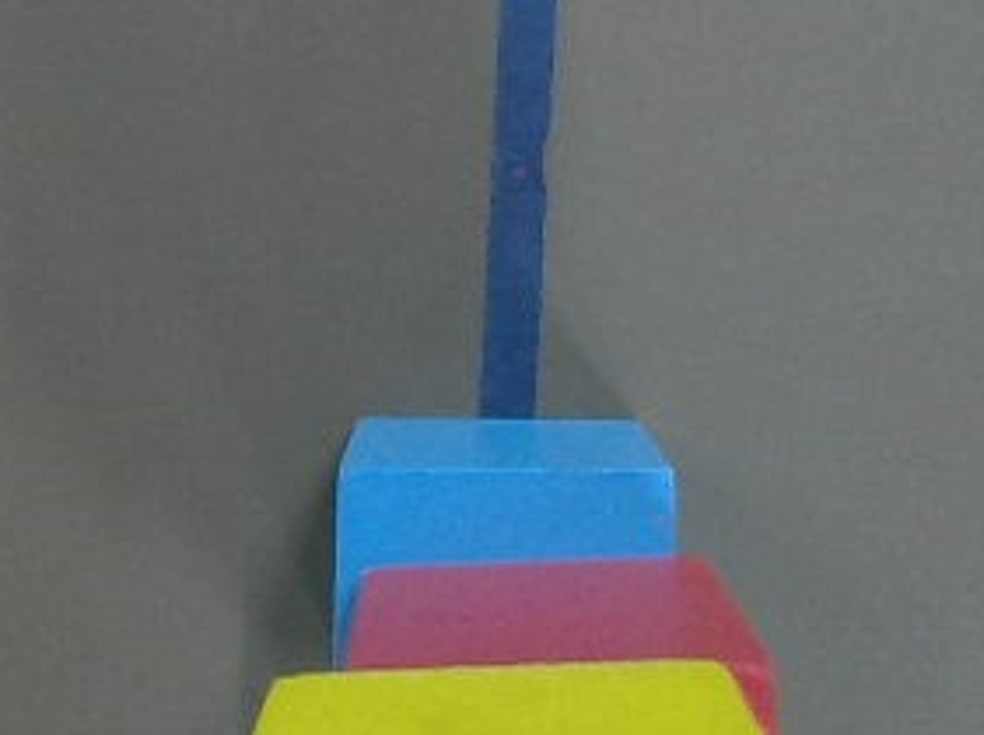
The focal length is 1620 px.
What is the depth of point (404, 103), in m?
0.283
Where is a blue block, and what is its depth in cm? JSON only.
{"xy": [435, 491], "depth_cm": 23.0}
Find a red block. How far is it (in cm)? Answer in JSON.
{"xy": [551, 610], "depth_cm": 21.0}
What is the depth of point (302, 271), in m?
0.283
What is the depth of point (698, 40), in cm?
28.3
